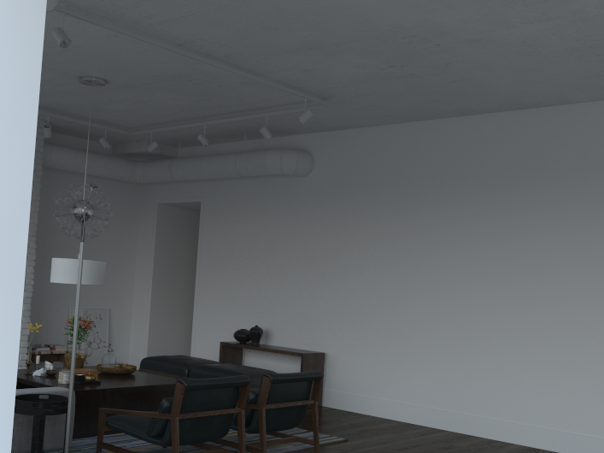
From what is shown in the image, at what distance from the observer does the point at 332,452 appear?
20.5 ft

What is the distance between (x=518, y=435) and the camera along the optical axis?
7.15 m

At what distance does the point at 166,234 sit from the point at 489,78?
19.8 ft

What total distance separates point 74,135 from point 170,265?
2328 mm

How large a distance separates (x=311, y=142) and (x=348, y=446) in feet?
13.1

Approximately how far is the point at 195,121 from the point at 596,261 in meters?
4.71

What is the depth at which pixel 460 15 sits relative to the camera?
16.8 ft

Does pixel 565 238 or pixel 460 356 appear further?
pixel 460 356

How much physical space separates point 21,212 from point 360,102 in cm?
526

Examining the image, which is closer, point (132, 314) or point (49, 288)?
point (49, 288)

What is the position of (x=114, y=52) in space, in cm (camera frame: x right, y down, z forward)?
(-158, -146, 640)

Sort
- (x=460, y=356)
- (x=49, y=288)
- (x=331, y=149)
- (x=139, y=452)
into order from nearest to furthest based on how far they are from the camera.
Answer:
(x=139, y=452)
(x=460, y=356)
(x=331, y=149)
(x=49, y=288)

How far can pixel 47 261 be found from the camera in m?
10.1

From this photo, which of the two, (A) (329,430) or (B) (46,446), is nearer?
(B) (46,446)

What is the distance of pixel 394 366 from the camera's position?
26.7 feet

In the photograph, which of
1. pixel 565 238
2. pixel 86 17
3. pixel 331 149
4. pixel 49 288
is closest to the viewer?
pixel 86 17

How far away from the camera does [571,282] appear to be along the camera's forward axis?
7.00 meters

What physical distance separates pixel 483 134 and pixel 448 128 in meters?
0.40

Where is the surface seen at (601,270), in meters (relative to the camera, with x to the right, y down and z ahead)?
(2.69, 0.40, 6.84)

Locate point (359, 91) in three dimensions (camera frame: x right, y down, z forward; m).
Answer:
(0.54, -1.27, 7.17)

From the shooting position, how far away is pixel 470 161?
781 centimetres

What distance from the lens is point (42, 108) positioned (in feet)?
28.6

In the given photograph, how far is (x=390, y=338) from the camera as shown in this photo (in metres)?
8.21
